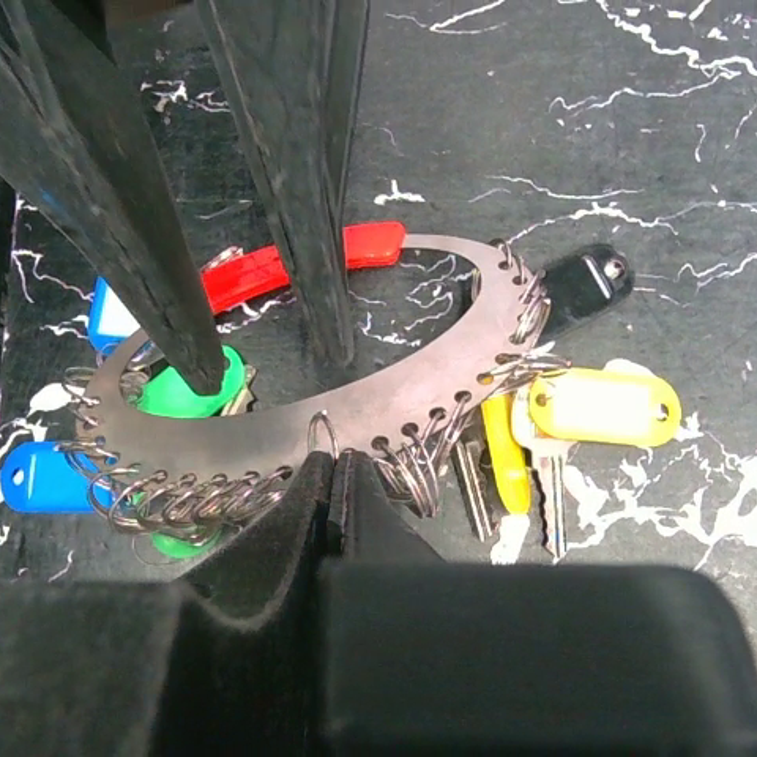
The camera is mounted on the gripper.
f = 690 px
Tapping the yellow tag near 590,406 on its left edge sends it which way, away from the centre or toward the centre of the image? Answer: away from the centre
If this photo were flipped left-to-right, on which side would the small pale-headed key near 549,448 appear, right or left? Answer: left
